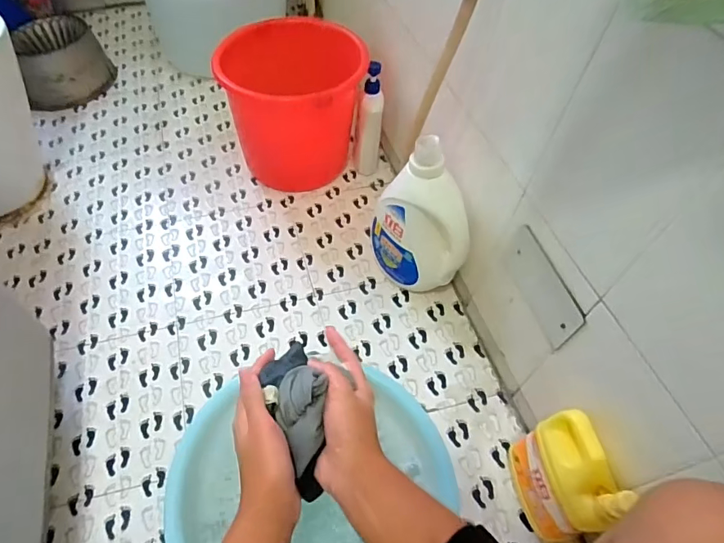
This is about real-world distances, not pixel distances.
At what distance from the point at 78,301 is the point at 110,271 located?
3.71 inches

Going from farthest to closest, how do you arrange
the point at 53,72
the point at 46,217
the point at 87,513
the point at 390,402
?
the point at 53,72, the point at 46,217, the point at 87,513, the point at 390,402

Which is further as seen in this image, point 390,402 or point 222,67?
point 222,67

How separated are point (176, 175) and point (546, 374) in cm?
99.4

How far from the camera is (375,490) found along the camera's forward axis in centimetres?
38.1

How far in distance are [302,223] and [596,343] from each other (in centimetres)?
69.4

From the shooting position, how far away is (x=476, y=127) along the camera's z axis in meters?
0.806

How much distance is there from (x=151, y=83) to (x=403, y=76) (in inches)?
34.43

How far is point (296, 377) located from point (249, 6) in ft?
4.548

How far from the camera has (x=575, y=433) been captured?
2.188ft

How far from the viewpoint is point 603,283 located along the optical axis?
2.064 feet

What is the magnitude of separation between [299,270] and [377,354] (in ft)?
0.870

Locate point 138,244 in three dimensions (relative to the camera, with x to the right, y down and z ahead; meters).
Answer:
(-0.535, -0.064, 1.058)

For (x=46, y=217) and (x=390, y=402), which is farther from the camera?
(x=46, y=217)

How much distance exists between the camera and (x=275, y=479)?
38.0 cm

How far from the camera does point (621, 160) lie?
0.555 meters

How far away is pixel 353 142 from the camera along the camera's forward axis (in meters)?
1.239

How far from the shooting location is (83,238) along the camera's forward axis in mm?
1061

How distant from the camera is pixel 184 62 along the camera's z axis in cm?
148.6

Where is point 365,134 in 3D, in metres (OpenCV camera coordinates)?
(0.004, -0.341, 1.164)

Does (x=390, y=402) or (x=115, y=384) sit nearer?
(x=390, y=402)

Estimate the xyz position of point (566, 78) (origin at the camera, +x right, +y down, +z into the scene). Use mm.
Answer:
(249, -239, 603)

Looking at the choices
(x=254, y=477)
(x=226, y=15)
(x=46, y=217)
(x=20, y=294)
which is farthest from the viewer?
(x=226, y=15)
